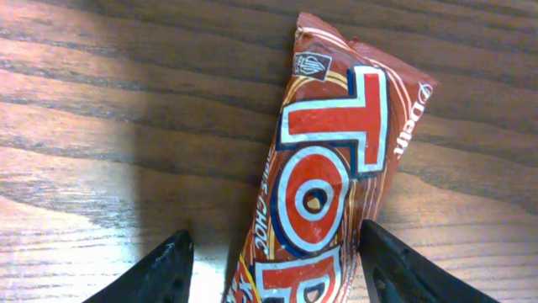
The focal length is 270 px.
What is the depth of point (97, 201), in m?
0.092
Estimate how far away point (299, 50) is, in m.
0.086
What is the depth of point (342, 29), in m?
0.098
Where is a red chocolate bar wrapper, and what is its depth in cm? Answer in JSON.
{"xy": [357, 95], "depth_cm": 8.3}
